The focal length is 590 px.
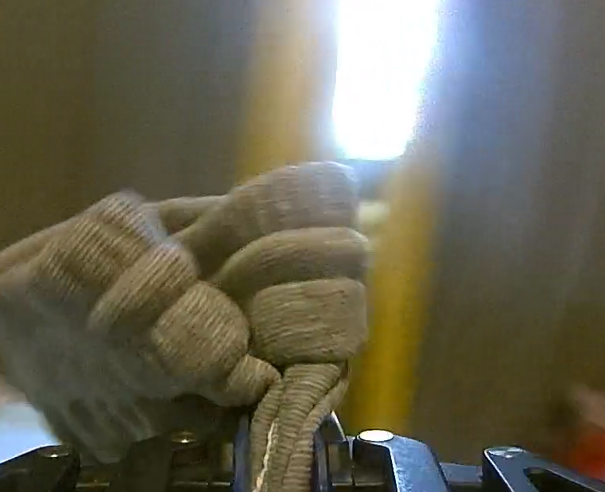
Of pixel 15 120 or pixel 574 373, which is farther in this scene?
pixel 574 373

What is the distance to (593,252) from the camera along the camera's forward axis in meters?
1.226

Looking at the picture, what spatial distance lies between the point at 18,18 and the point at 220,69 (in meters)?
0.429

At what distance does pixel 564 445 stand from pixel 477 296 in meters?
0.429

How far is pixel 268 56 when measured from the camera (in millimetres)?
1092

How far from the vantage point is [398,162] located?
3.662ft

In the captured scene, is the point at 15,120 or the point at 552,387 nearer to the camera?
the point at 15,120

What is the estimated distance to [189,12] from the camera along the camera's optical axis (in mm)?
1060

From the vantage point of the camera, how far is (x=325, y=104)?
1.119m

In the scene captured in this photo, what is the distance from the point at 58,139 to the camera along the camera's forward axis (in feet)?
3.560

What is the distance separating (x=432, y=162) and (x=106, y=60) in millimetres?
654

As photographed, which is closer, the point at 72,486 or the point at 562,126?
the point at 72,486

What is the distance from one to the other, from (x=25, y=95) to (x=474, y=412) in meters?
1.160

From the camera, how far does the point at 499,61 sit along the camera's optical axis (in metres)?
1.139

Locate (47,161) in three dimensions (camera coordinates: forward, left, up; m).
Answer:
(1.090, 0.494, 0.168)

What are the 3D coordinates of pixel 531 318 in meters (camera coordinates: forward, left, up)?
(1.230, -0.497, -0.154)

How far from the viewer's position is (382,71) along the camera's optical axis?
112.2cm

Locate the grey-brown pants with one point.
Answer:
(194,306)
